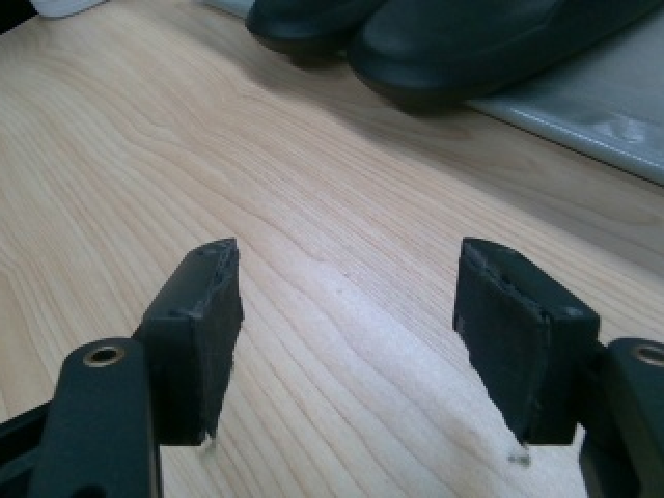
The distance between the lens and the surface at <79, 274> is 21.9 centimetres.
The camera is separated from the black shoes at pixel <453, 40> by 20.5 centimetres.
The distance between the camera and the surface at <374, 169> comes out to 21.9 centimetres.
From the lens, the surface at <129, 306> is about 20.1 centimetres away.
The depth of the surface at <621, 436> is 6.6 centimetres.
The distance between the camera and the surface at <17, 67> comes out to 38.3 centimetres.
